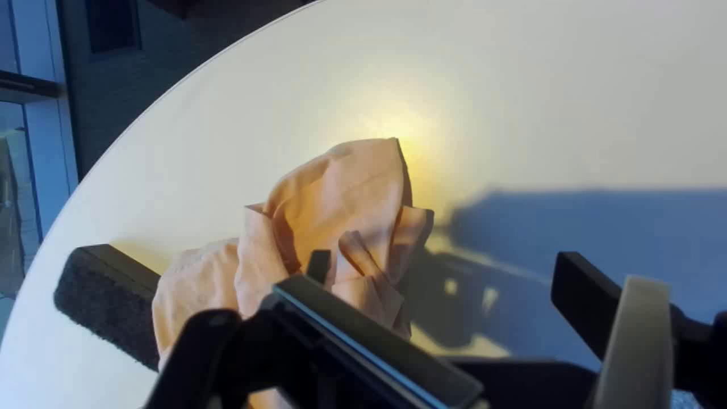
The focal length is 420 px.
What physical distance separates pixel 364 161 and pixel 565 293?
0.523ft

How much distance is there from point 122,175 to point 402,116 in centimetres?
22.6

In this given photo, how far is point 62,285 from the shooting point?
0.314 m

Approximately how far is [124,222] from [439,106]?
0.258 metres

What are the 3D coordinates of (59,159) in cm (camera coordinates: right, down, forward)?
(-105.3, -16.3, 143.5)

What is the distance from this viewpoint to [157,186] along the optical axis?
322 millimetres

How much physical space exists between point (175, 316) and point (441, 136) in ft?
0.713

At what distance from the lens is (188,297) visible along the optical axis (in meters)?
0.291

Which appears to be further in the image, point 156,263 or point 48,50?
point 48,50

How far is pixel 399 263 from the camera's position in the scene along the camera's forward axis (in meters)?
0.264

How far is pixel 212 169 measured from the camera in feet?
1.015

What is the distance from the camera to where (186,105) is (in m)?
0.312

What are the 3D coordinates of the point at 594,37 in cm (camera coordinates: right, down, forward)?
(13.0, -9.6, 23.6)

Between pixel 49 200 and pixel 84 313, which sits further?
pixel 49 200

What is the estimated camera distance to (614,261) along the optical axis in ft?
0.798

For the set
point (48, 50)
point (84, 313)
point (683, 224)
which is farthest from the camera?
point (48, 50)

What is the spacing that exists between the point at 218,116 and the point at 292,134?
0.198 feet

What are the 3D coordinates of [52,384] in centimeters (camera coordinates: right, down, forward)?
(-26.9, 15.3, 35.8)

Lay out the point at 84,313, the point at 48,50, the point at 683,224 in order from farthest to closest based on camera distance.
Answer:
the point at 48,50 > the point at 84,313 > the point at 683,224

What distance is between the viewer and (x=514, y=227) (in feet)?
0.844

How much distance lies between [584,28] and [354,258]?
0.188 meters

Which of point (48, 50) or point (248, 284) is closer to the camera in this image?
point (248, 284)

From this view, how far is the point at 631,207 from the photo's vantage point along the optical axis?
239 millimetres
